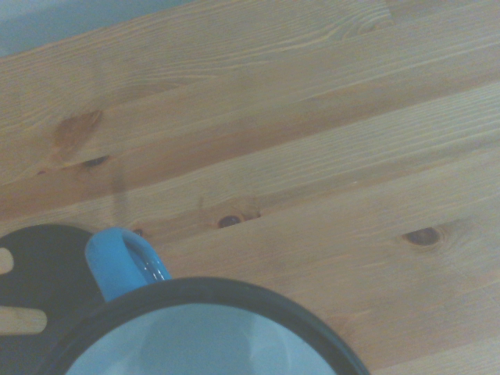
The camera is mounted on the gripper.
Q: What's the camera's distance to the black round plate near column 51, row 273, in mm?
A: About 393mm
